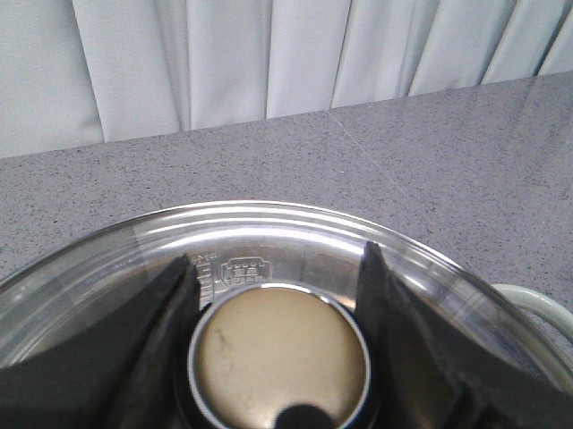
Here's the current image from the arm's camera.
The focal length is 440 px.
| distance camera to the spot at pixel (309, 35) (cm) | 50.3 |
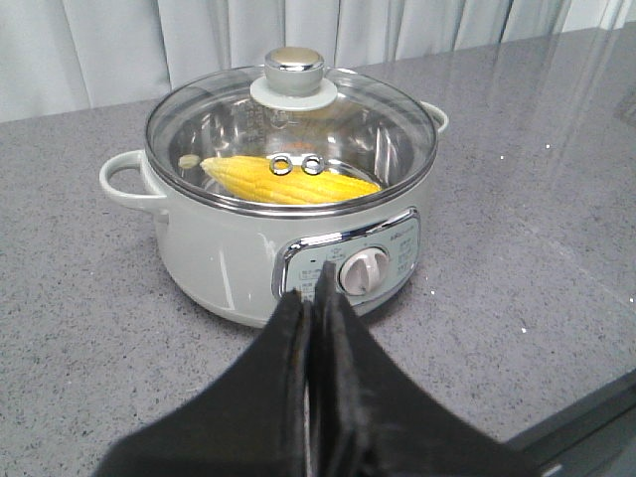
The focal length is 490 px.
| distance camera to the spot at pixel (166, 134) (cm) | 39.8 |
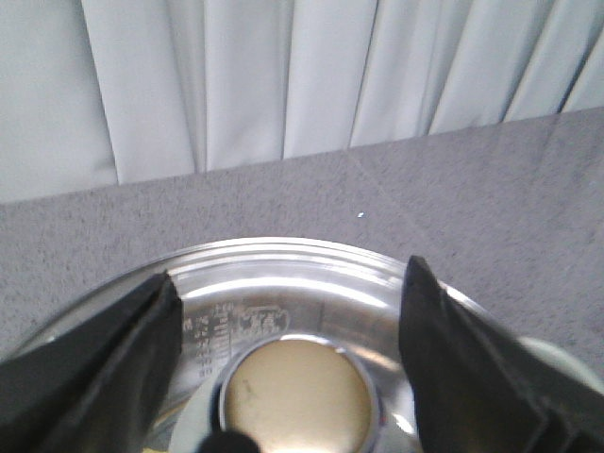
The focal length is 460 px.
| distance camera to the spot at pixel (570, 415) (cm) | 6.4 |
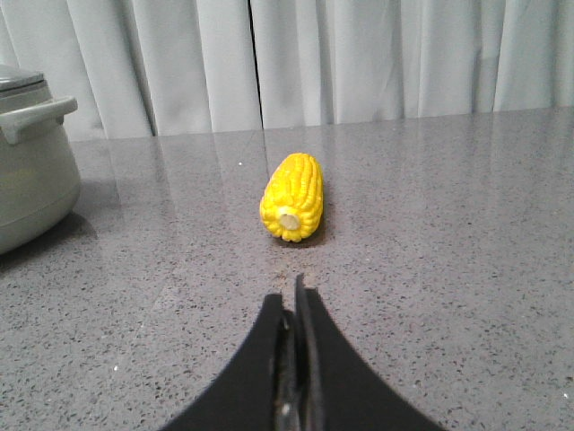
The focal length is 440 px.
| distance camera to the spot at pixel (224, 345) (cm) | 25.6 |
